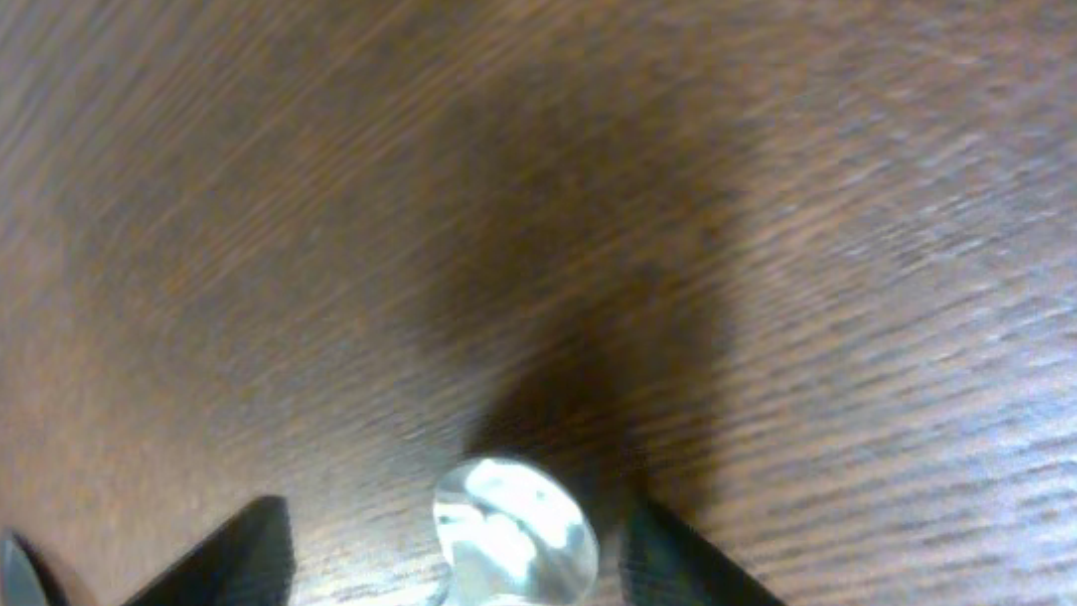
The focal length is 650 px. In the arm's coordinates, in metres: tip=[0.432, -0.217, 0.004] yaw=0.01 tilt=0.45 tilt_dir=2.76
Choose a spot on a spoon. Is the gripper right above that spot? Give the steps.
Spoon: at (511, 525)
Where the gripper would land: (457, 518)
Error right in the picture ≈ 0.009 m
Error up in the picture ≈ 0.002 m
Picture right, in the arm's axes = (cos(yaw), sin(yaw)) = (cos(0.01), sin(0.01)) = (1.000, 0.010)
Picture up, in the arm's axes = (-sin(yaw), cos(yaw)) = (-0.010, 1.000)
Move = error right × picture right + error up × picture up = 0.009 × (1.000, 0.010) + 0.002 × (-0.010, 1.000) = (0.009, 0.002) m
New position = tip + move = (0.432, -0.217) + (0.009, 0.002) = (0.441, -0.215) m
Distance to move = √(0.009² + 0.002²) = 0.009 m
Lined up (within 0.02 m)? 0.009 < 0.02, so yes
